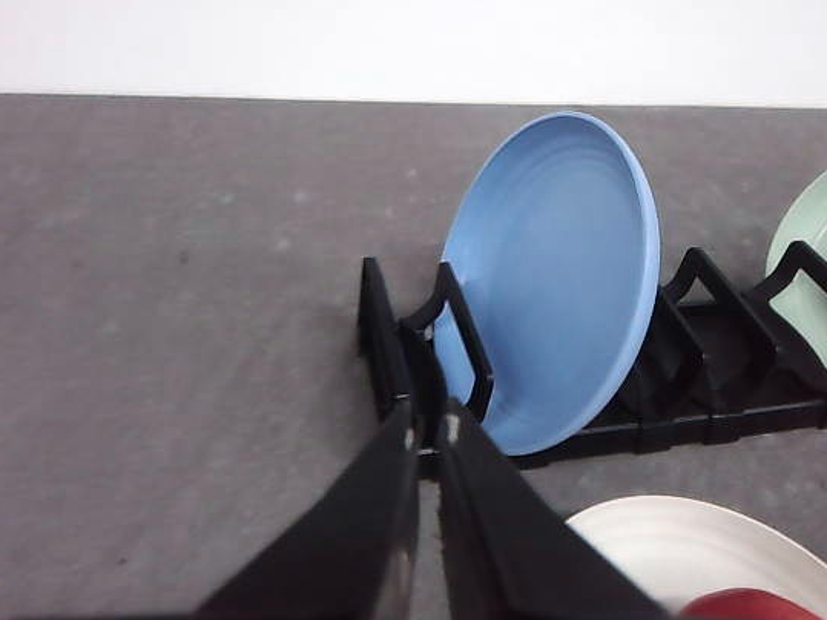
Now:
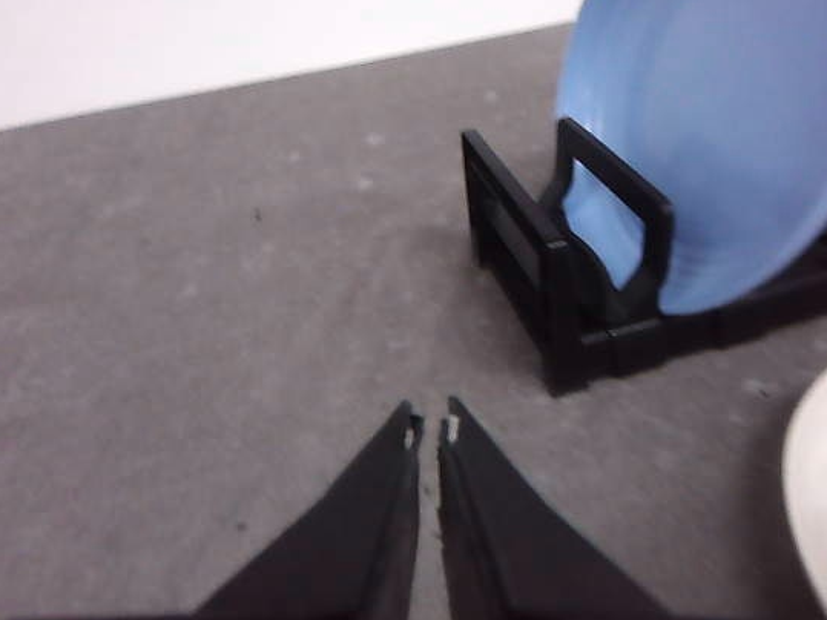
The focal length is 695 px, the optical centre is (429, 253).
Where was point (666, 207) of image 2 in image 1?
[489, 376]
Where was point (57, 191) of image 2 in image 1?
[2, 184]
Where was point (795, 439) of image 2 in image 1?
hidden
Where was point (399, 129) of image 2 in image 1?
[325, 190]
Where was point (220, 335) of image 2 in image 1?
[131, 379]
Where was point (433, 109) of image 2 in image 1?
[359, 174]
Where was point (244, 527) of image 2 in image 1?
[125, 561]
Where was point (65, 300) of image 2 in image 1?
out of view
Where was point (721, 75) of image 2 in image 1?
[556, 274]
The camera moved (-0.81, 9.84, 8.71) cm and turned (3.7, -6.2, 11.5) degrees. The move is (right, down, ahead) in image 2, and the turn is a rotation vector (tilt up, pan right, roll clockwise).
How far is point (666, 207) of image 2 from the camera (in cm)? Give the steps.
Same point in image 1: (489, 376)
Lens distortion: small
Corrected for the turn = (489, 376) rotated by (-3.7, 6.2, -11.5) degrees = (595, 403)
Shift in y = 403 - 207 = 196 px
Pixels from centre = 403 - 253 = 150 px
Depth = (focal length * move down - pixels from centre * move ahead) / shift = (695 * 9.84 - 150 * 8.71) / 196 = (6838.8 - 1306.5) / 196 = 5532.3 / 196 = 28.2 cm
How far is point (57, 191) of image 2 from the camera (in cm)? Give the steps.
Same point in image 1: (2, 184)
Lens distortion: small
Corrected for the turn = (2, 184) rotated by (-3.7, 6.2, -11.5) degrees = (99, 306)
Shift in y = 306 - 191 = 115 px
Pixels from centre = 306 - 253 = 53 px
Depth = (focal length * move down - pixels from centre * move ahead) / shift = (695 * 9.84 - 53 * 8.71) / 115 = (6838.8 - 461.63) / 115 = 6377.17 / 115 = 55.5 cm
